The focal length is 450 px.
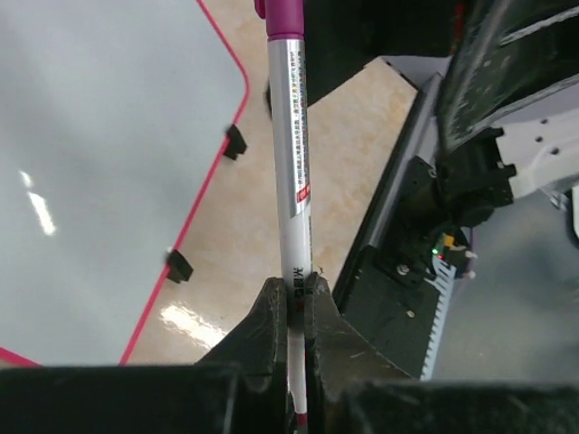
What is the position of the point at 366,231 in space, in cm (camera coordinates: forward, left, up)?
(54.2, -9.3, -1.8)

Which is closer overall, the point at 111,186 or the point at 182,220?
the point at 111,186

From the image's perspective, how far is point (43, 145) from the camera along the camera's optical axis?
29.1 centimetres

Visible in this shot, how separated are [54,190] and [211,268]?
0.165 meters

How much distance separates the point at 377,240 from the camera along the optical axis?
53.5 centimetres

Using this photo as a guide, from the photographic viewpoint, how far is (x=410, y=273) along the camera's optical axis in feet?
1.729

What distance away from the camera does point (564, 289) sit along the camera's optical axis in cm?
68.2

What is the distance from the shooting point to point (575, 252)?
739mm

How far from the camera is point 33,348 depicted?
27.3 cm

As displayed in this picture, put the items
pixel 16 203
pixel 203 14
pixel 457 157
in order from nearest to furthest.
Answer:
1. pixel 16 203
2. pixel 203 14
3. pixel 457 157

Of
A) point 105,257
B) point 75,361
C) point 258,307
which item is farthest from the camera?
point 105,257

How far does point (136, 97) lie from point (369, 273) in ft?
0.998

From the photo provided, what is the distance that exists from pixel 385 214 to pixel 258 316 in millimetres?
467

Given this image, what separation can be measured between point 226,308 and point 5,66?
0.252 meters

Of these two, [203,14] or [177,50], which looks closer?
[177,50]

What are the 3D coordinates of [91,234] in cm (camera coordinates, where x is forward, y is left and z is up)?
(31.5, 13.9, -1.3)

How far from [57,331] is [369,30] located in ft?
0.849

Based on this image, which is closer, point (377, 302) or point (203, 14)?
point (203, 14)

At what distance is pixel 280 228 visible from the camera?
0.462 feet

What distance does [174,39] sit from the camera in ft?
1.317

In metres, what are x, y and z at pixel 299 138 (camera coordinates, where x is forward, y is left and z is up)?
(0.133, -0.003, 0.023)

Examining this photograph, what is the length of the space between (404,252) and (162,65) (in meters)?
0.330

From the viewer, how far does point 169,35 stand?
0.398m
